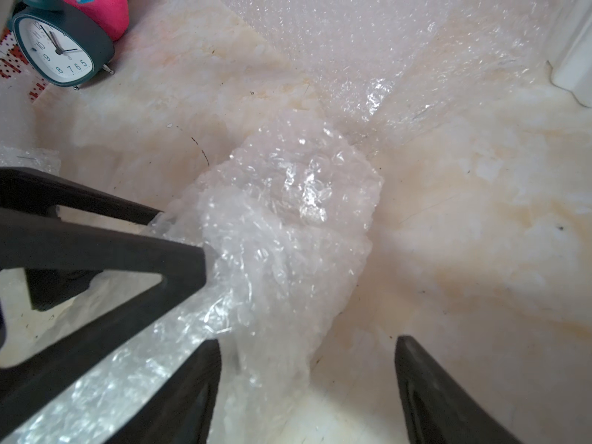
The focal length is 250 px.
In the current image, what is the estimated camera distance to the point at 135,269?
8.8 cm

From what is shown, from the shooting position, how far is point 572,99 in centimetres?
15.3

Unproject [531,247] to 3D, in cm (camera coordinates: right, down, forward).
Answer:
(13.3, 1.3, 13.5)

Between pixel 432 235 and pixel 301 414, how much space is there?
0.415ft

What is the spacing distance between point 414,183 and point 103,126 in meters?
0.373

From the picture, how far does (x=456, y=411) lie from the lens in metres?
0.063

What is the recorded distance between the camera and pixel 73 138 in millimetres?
337

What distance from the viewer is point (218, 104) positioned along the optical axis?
0.874 ft

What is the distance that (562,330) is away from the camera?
0.393 feet

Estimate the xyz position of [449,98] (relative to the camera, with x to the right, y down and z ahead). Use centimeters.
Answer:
(11.4, -8.5, 17.8)

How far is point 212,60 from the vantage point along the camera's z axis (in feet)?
0.983

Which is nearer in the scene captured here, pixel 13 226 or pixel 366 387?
pixel 13 226

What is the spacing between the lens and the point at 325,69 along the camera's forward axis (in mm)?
209

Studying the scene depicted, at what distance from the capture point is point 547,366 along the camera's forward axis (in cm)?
11.7

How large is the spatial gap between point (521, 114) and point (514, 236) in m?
0.084

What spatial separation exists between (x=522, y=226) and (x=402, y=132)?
0.094 metres

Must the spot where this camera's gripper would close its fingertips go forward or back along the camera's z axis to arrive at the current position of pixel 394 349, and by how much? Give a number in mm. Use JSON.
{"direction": "forward", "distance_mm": 45}

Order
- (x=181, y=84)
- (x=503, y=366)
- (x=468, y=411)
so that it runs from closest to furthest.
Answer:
1. (x=468, y=411)
2. (x=503, y=366)
3. (x=181, y=84)

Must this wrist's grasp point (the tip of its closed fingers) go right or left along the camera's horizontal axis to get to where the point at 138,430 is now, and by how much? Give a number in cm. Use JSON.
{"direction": "left", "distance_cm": 4.3}

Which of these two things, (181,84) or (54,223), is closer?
(54,223)

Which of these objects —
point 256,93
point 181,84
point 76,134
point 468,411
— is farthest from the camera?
point 76,134

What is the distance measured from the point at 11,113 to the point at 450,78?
1.640ft

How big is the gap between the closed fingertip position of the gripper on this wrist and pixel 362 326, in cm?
6.6

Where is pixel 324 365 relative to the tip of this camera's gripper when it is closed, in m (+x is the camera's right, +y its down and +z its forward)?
(0.013, 0.030, 0.054)

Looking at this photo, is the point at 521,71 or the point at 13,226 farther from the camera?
the point at 521,71

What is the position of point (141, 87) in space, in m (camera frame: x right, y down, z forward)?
(-0.202, -0.165, 0.331)

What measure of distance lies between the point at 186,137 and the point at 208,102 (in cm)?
4.5
